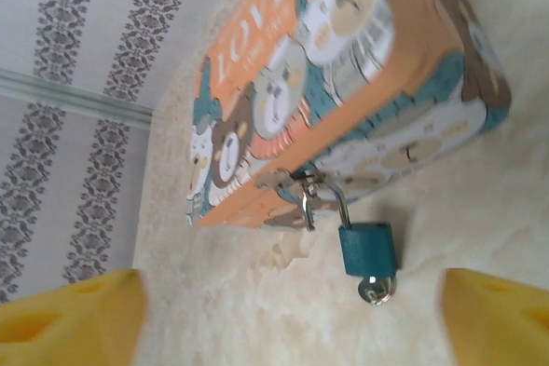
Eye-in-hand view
the key at (376, 289) offset above or below gripper aim (wrist camera) (meters; positive means down) = 0.066
required lateral move for the key at (376, 289) = right
required lateral move for the padlock at (368, 248) = right
the padlock at (368, 248) along-axis offset from the jaw tips (meters) = 0.063
